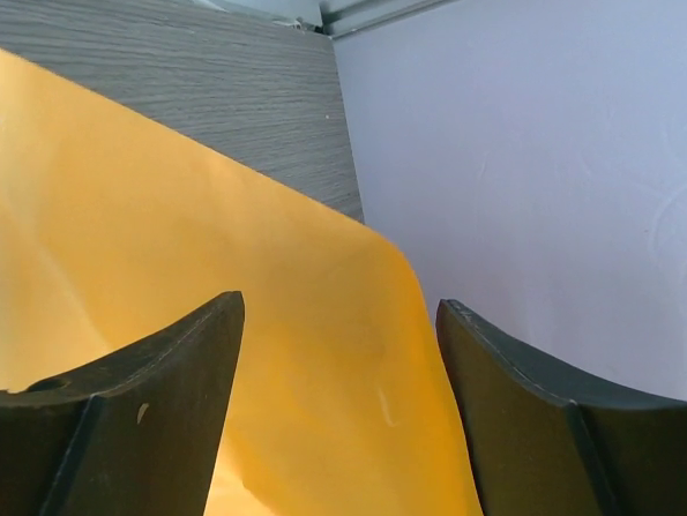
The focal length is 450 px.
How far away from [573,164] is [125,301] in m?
0.35

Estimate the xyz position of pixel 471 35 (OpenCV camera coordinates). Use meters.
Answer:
(0.108, -0.187, 0.374)

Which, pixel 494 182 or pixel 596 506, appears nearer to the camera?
pixel 596 506

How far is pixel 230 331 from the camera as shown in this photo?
0.13 metres

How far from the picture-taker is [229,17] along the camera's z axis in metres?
0.28

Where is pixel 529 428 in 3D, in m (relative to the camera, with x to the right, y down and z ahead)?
(0.031, 0.028, 0.074)

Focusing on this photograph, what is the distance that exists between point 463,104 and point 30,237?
33.7 cm

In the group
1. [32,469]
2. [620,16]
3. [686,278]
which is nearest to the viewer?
[32,469]

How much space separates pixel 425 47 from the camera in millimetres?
391

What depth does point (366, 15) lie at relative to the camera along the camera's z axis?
15.37 inches

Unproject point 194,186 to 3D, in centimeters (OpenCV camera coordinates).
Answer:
(-8.0, -3.8, 24.1)

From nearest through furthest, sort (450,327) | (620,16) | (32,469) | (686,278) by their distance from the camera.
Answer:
(32,469) → (450,327) → (620,16) → (686,278)

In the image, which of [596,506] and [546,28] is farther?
[546,28]

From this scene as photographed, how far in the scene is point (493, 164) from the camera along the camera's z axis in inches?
15.57

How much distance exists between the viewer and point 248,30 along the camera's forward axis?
0.30m

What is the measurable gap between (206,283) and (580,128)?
31.2 cm

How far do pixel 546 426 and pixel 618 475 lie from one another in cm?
1.3

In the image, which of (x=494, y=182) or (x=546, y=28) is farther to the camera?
(x=494, y=182)

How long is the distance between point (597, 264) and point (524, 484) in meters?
0.36

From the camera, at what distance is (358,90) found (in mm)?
415

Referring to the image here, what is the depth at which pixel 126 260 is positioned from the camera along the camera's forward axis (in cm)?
21.3

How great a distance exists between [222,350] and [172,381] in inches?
1.40

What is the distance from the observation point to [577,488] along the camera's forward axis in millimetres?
63
